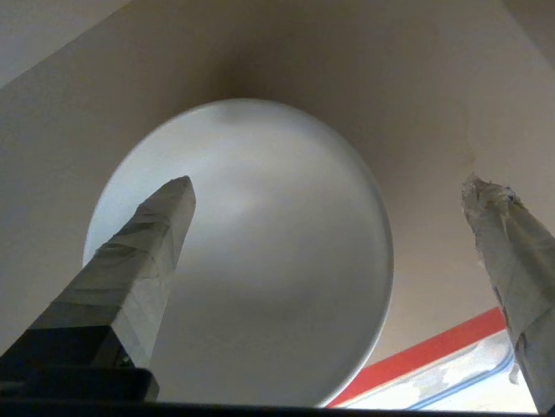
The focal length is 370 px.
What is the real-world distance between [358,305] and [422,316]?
54 mm

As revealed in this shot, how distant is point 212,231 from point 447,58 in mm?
145

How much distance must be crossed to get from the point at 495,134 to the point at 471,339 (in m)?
0.095

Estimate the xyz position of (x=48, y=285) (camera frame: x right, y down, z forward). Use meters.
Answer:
(-0.140, 0.047, 0.236)

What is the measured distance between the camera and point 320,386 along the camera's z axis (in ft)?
0.406

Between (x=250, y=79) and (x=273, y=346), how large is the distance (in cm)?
14.9

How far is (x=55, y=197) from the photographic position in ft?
0.806

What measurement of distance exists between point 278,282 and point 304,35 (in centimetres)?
14.1

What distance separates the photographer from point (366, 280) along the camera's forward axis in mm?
130

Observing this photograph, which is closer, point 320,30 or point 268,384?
point 268,384

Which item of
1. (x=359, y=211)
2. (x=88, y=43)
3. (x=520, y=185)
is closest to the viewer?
(x=359, y=211)

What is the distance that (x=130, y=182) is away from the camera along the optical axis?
0.514 ft

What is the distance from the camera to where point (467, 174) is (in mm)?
170

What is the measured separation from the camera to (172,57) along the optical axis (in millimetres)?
237

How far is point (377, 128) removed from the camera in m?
0.188

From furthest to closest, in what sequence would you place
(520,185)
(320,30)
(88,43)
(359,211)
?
1. (88,43)
2. (320,30)
3. (520,185)
4. (359,211)

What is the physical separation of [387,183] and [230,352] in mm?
105

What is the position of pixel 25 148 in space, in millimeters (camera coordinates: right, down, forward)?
(-169, -40, 261)

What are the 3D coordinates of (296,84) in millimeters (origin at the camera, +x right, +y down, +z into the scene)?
(11, -69, 209)

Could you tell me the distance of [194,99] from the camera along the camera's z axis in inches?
8.98

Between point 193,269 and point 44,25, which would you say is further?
point 44,25

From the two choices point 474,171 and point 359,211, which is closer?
point 359,211

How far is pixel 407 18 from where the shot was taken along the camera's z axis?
0.195 m
